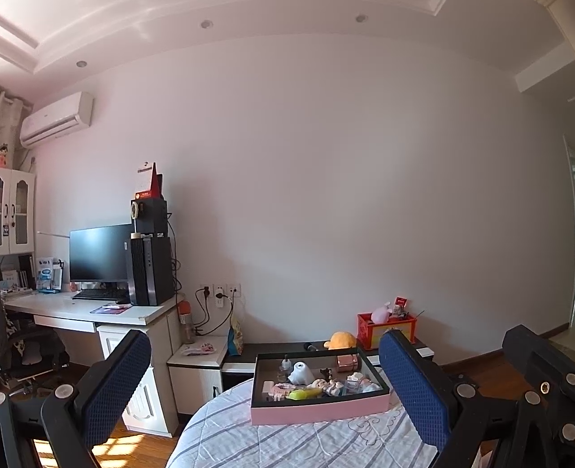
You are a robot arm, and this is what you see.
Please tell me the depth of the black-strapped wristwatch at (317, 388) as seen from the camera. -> This photo doesn't show any black-strapped wristwatch.
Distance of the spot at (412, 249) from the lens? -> 167 centimetres
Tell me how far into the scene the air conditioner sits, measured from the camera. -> 146 centimetres
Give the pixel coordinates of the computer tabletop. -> (85, 309)
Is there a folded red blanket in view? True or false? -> False
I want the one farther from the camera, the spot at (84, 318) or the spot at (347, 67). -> The spot at (347, 67)
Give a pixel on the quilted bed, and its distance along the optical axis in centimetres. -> (290, 464), 32 centimetres
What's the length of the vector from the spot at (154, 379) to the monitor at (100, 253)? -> 88 centimetres
